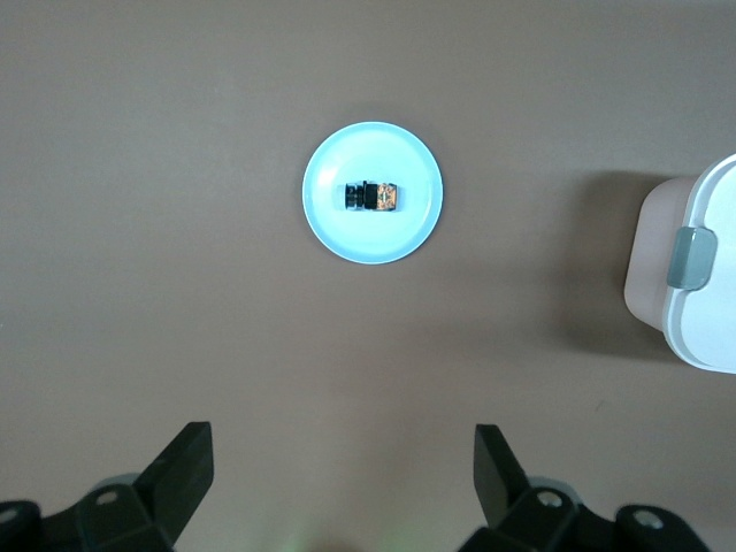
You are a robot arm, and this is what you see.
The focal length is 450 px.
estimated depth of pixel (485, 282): 625 millimetres.
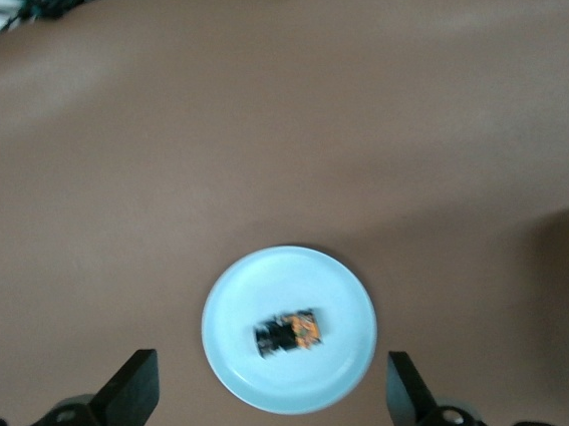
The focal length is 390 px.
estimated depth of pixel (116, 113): 428 millimetres.
